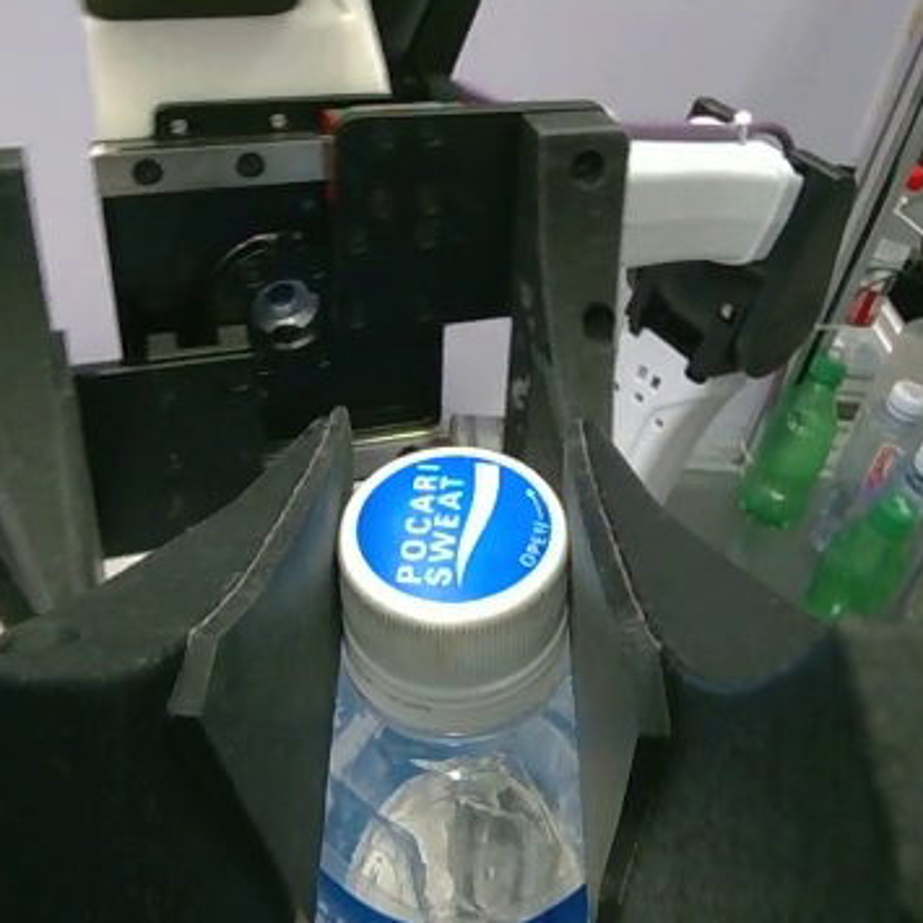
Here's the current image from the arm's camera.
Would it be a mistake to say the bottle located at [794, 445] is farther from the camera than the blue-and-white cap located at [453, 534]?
No
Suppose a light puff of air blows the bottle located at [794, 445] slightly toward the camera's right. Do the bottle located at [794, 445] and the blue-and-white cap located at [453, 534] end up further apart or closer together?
Further apart
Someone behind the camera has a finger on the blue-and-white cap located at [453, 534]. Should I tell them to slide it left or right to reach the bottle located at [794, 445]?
Right
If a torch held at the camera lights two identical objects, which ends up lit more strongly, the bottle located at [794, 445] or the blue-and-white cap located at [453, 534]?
The blue-and-white cap
